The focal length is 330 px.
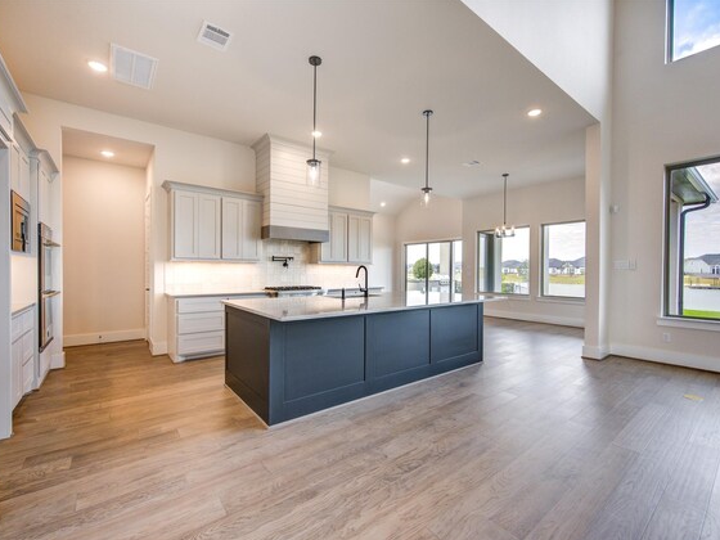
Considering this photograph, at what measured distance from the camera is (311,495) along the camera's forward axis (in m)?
1.80

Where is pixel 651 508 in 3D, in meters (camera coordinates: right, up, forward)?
(1.50, -1.23, 1.75)

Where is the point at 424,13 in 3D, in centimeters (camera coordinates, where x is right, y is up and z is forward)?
(50, 200, 262)

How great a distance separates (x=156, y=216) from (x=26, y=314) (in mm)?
2111

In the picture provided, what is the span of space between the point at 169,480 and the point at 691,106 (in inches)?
261

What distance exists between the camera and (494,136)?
4.99m

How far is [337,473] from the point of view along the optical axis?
1.99 meters

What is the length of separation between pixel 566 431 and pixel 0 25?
5.58 m

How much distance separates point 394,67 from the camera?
130 inches

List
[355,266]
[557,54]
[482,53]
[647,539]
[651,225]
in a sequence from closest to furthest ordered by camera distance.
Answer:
1. [647,539]
2. [482,53]
3. [557,54]
4. [651,225]
5. [355,266]

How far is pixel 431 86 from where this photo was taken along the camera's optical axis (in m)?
3.63

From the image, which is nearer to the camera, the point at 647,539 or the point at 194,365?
the point at 647,539

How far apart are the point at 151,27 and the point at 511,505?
13.9ft

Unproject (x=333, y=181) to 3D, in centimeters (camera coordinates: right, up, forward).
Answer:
(-52, 170, 645)

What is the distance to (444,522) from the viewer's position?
1.62m

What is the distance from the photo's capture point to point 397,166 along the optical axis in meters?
6.42

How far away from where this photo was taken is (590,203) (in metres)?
4.70

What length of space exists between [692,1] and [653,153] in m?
1.97

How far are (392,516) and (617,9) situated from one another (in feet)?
22.8

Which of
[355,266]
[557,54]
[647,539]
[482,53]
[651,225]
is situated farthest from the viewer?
[355,266]

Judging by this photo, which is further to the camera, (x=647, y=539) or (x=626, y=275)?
(x=626, y=275)

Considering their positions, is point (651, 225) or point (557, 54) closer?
point (557, 54)

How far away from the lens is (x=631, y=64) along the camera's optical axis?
4754mm
